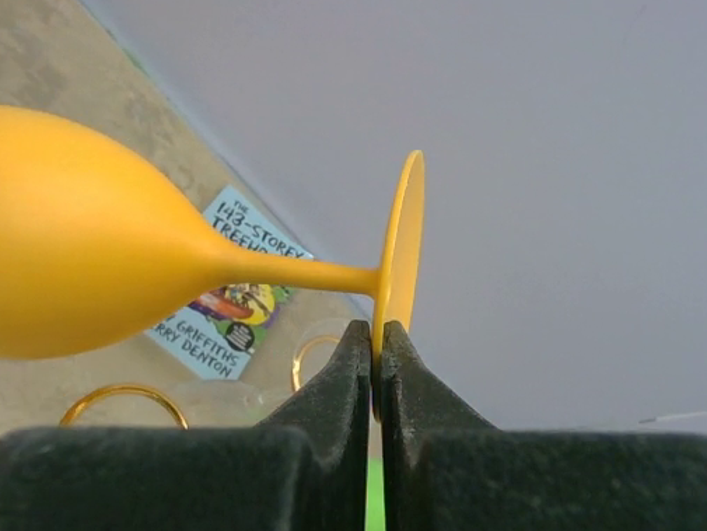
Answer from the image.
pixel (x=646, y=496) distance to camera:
3.1 centimeters
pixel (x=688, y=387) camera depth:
60.5 centimeters
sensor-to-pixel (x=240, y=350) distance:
56.2 centimeters
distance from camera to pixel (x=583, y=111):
46.1 centimeters
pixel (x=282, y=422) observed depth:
8.2 centimeters
